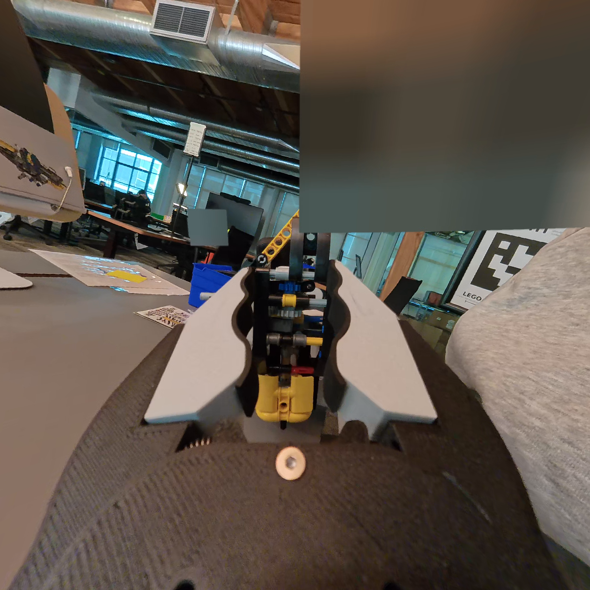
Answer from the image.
[INFO] sensor-to-spot at pixel column 238, row 91 distance: 416.7 centimeters
[INFO] the spot at pixel column 521, row 376 depth from viewpoint: 16.5 centimeters
[INFO] the spot at pixel column 72, row 311 depth: 38.7 centimeters
[INFO] the spot at pixel column 569, row 510 vs the spot at pixel column 64, row 165 closest: the spot at pixel column 569, row 510
[INFO] the spot at pixel column 436, row 298 camera distance: 496.4 centimeters
[INFO] estimated depth of the spot at pixel column 550, row 408: 14.0 centimeters
